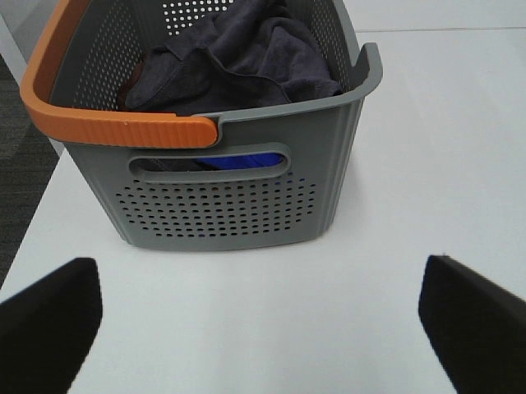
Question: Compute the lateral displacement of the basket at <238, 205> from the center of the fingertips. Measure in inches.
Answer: Best guess: 0.6 in to the left.

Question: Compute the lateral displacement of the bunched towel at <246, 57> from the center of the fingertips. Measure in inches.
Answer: Best guess: 0.5 in to the left.

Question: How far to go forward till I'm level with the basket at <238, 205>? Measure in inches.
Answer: Around 8.6 in to go.

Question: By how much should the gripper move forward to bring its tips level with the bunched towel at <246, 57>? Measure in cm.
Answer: Roughly 43.2 cm ahead of the tips.

